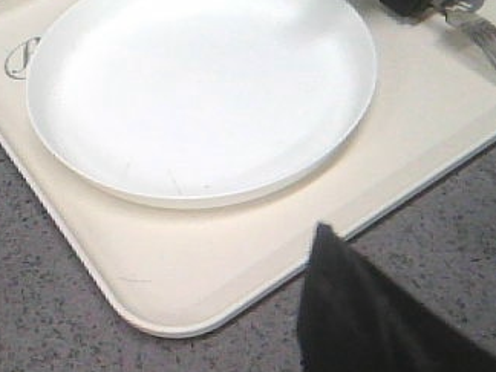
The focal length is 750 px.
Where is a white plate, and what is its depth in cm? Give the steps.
Location: (198, 83)
Edges: (28, 93), (375, 74)
Span in the image = √((375 - 28)² + (93 - 74)²) = 348 px
Real span ≈ 17.9 cm
Depth = focal length × real span / span in the image = 750 × 17.9 / 348 = 38.6 cm
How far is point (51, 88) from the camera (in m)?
0.411
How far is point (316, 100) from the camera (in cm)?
38.6
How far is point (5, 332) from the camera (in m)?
0.322
